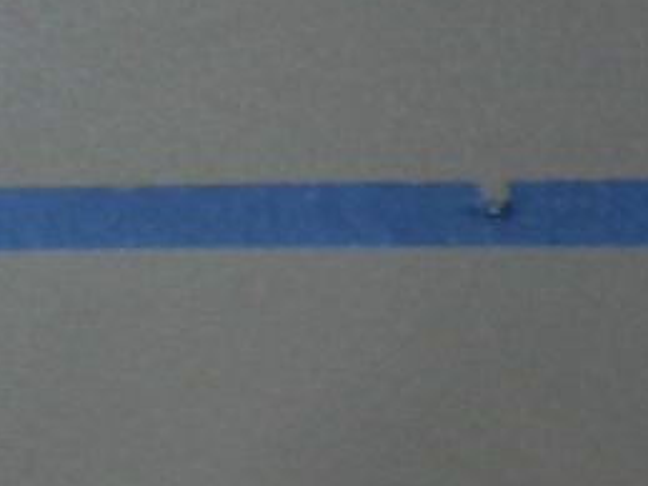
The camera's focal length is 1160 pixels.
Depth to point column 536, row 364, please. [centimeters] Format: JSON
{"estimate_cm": 17.4}
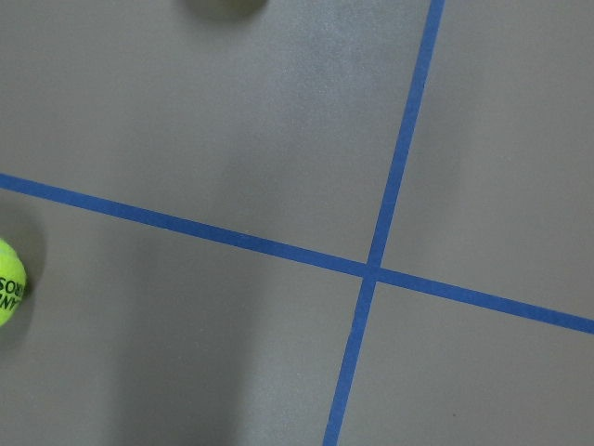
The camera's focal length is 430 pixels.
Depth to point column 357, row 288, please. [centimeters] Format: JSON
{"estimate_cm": 30.7}
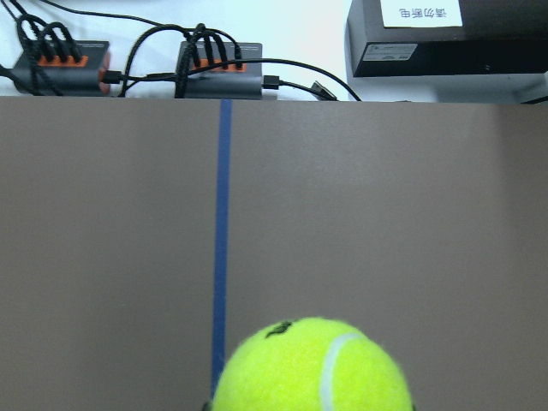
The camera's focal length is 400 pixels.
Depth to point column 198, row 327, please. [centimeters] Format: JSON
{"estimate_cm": 30.8}
